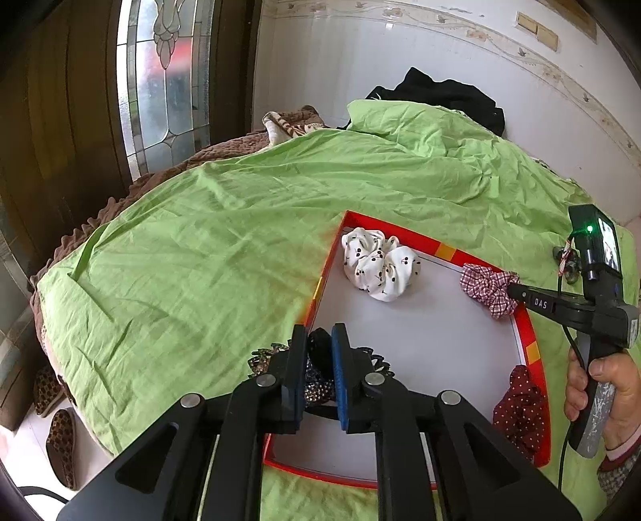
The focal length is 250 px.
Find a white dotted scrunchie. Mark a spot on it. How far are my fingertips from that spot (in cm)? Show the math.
Where the fingertips would meet: at (318, 332), depth ~ 13.1 cm
White dotted scrunchie: at (379, 268), depth ~ 21.3 cm
Ahead = object depth - fingertip depth = 21.3 - 13.1 = 8.2 cm
Right of the fingertips ~ 5.3 cm
Down from the fingertips ~ -3.5 cm
Distance = sqrt(ahead**2 + right**2 + down**2) = sqrt(8.2**2 + 5.3**2 + (-3.5)**2) = 10.4 cm
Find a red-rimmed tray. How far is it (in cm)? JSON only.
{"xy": [525, 321], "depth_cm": 22.6}
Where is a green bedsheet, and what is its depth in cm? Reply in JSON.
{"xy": [200, 240], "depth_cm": 24.6}
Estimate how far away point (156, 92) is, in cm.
49.2
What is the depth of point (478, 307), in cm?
25.2
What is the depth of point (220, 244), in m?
0.246
